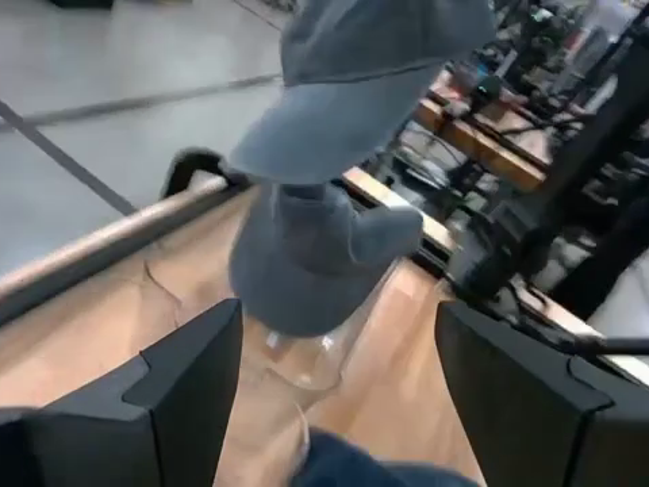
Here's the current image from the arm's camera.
- what depth is pixel (119,302) at
[meters]
- Approximately 0.399 m.
- Distance of pixel (183,104) from the lens (meters)?
- It's about 2.672 m away.
- Measure the straight-line distance from pixel (183,104) to pixel (307,249). [meters]
- About 2.578 m.
- Tell me the distance from the viewpoint to pixel (307,249). [meters]
- It's 0.399 m away.
